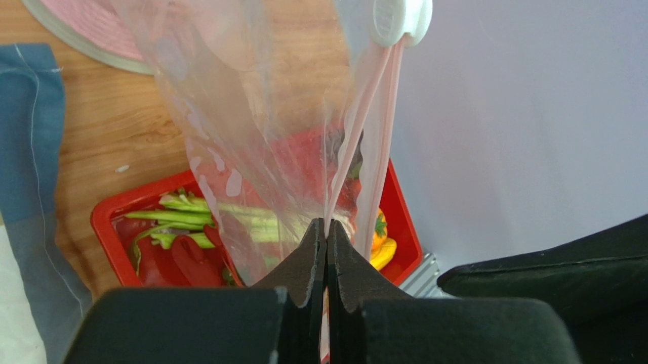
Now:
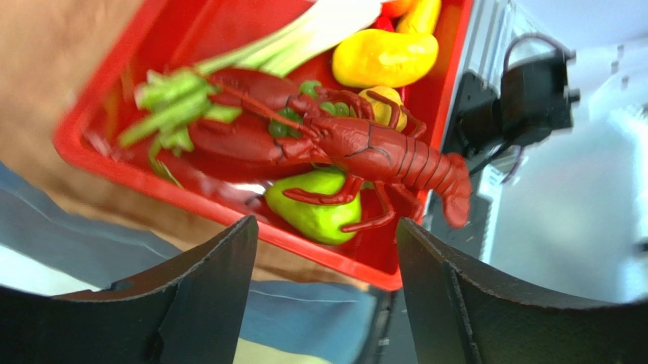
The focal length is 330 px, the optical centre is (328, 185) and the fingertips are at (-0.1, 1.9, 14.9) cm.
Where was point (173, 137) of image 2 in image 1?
[162, 235]
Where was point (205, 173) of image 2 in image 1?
[158, 270]
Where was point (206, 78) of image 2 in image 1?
[211, 212]
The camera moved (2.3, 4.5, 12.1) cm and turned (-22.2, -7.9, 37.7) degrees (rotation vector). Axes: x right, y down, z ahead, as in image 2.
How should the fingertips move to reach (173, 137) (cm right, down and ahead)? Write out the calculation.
Match in image 1: (162, 235)
Lens distortion: small
Without the rotation = (162, 235) rotated by (22.2, 7.9, -37.7) degrees = (238, 186)
Shift in x = 238 - 173 = 65 px
Pixels from centre = 238 - 328 = -90 px
Depth = (focal length · move right - pixels from centre · move ahead) / shift = (330 · 2.3 - (-90) · 12.1) / 65 = (759 - (-1089)) / 65 = 1848 / 65 = 28.4 cm
Right of the camera = (x - centre x) · depth / focal length = (173 - 328) · 28.4 / 330 = -13.3 cm
Down from the camera = (y - centre y) · depth / focal length = (137 - 185) · 28.4 / 330 = -4.1 cm
Offset = (right, down, depth) - fingertips = (-13.3, -4.1, 28.4) - (-0.1, 1.9, 14.9) = (-13.2, -6.0, 13.5) cm
Would closing now pinch that exact spot? no
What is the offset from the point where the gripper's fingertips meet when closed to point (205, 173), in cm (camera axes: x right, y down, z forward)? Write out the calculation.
Match in image 1: (158, 270)
Lens distortion: small
Without the rotation = (158, 270) rotated by (22.2, 7.9, -37.7) degrees = (257, 210)
Shift in x = 257 - 205 = 52 px
Pixels from centre = 257 - 328 = -71 px
Depth = (focal length · move right - pixels from centre · move ahead) / shift = (330 · 2.3 - (-71) · 12.1) / 52 = (759 - (-859.1)) / 52 = 1618.1 / 52 = 31.1 cm
Right of the camera = (x - centre x) · depth / focal length = (205 - 328) · 31.1 / 330 = -11.6 cm
Down from the camera = (y - centre y) · depth / focal length = (173 - 185) · 31.1 / 330 = -1.1 cm
Offset = (right, down, depth) - fingertips = (-11.6, -1.1, 31.1) - (-0.1, 1.9, 14.9) = (-11.5, -3.0, 16.2) cm
Would closing now pinch that exact spot? no
